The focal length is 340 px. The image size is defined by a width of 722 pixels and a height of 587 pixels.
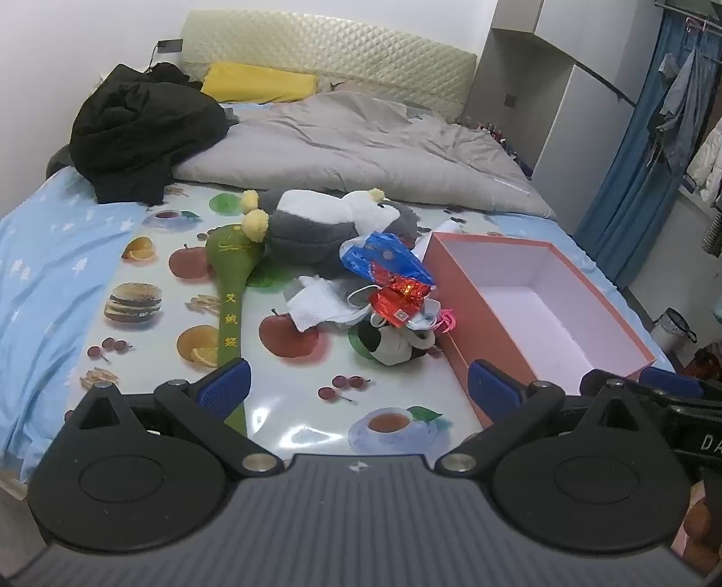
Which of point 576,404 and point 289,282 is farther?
point 289,282

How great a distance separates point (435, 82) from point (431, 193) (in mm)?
1443

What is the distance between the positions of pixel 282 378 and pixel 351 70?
1935mm

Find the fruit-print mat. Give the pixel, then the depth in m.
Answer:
(149,289), 0.460 m

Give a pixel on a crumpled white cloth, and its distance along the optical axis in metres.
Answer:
[316, 303], 0.490 metres

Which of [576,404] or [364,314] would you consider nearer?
[576,404]

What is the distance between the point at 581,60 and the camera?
4.506ft

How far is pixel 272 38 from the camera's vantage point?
1.541m

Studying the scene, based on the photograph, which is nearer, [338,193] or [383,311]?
[383,311]

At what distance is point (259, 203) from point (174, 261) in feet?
0.604

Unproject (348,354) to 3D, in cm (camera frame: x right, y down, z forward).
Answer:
(-1.7, 9.7, 46.2)

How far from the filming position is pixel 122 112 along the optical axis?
0.555 meters

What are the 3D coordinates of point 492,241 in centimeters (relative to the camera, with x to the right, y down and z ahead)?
(24.5, -7.9, 59.0)

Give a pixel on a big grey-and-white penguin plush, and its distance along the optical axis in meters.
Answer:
(325, 226), 0.537 meters

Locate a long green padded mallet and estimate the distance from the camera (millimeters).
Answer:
(230, 312), 431 millimeters

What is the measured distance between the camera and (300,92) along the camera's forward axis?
5.233 ft

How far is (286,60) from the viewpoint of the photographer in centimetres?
164.5

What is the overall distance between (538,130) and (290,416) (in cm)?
224.2

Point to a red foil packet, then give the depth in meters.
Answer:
(400, 296), 0.452 meters

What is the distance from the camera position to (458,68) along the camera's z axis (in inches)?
70.51

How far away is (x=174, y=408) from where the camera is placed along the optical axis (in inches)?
2.96

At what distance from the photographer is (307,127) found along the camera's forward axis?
100.4cm

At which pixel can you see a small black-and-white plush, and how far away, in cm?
(388, 339), 43.4 cm
